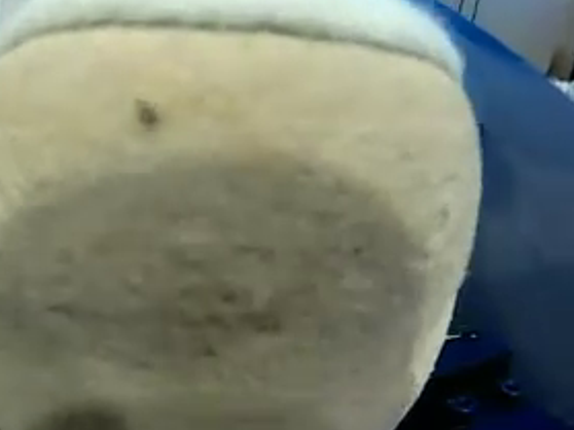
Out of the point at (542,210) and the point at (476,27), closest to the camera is the point at (542,210).
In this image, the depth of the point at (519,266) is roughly 19 cm.
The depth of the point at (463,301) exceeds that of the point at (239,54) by 13 cm.
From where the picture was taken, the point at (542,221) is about 22 cm away.
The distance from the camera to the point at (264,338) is 4 cm.
